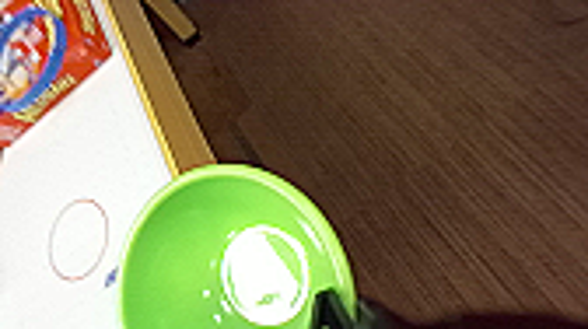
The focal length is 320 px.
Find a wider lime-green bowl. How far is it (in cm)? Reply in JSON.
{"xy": [211, 253], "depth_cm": 20.7}
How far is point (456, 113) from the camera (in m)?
1.056
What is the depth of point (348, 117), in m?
1.174
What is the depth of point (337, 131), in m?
1.177
